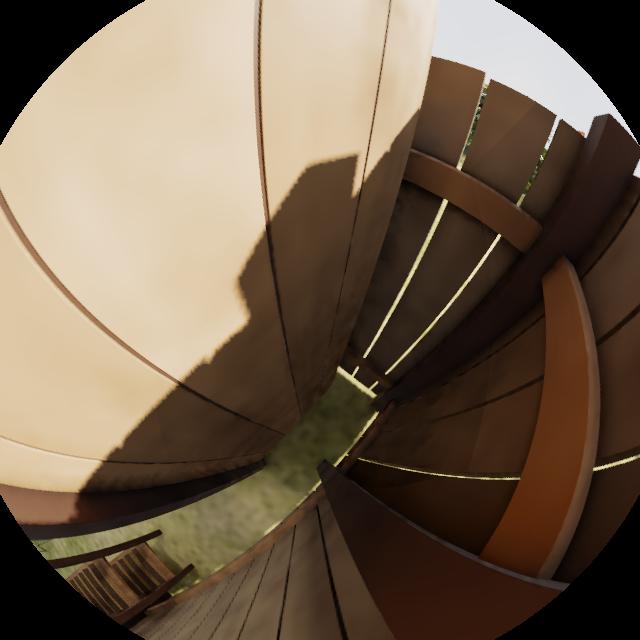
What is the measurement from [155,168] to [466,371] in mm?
676

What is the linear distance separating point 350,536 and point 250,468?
0.758 metres

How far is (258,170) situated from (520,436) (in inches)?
15.28

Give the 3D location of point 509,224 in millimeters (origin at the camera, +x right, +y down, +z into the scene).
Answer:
(365, -184, 282)

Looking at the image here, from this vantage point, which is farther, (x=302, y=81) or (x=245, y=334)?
(x=245, y=334)

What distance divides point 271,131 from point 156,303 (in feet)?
0.435

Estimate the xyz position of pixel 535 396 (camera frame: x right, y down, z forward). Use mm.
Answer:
(295, 105, 183)

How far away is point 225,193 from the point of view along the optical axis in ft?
0.361

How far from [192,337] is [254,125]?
16.2 centimetres

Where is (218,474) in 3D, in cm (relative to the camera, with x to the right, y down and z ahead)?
(-30.1, 45.9, 49.0)

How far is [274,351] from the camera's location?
317 millimetres

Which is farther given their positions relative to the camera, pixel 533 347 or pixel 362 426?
pixel 362 426

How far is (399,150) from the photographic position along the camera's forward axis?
23.0 cm

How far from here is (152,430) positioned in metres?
0.169

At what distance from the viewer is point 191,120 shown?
0.062 m

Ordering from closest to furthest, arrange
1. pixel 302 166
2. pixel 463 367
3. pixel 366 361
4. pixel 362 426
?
pixel 302 166 < pixel 463 367 < pixel 366 361 < pixel 362 426

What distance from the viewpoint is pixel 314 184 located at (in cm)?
16.6

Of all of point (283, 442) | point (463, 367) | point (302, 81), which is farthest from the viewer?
point (283, 442)

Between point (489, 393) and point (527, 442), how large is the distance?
18.1 cm

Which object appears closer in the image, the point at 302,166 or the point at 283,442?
the point at 302,166

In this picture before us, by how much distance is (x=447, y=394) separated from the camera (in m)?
0.512

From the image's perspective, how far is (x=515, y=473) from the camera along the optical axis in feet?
0.446

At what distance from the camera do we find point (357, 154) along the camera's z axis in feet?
0.581
